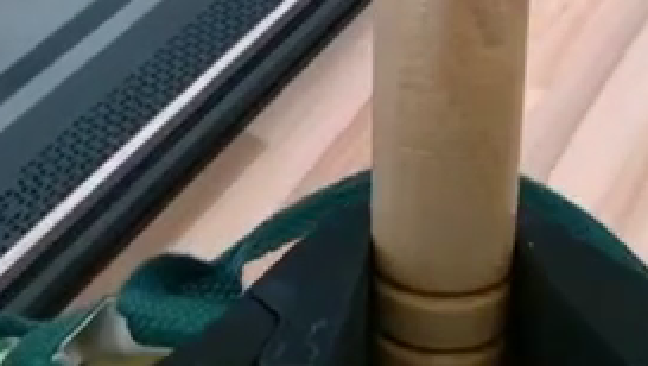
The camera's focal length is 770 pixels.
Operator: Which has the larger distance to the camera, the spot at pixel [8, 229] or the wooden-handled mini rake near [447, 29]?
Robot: spot at pixel [8, 229]
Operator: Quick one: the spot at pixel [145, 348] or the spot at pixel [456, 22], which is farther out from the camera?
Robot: spot at pixel [145, 348]
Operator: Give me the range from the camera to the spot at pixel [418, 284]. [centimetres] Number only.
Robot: 9
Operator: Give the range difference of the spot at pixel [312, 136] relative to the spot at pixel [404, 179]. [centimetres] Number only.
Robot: 27
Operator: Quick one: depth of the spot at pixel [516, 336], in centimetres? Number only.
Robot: 9
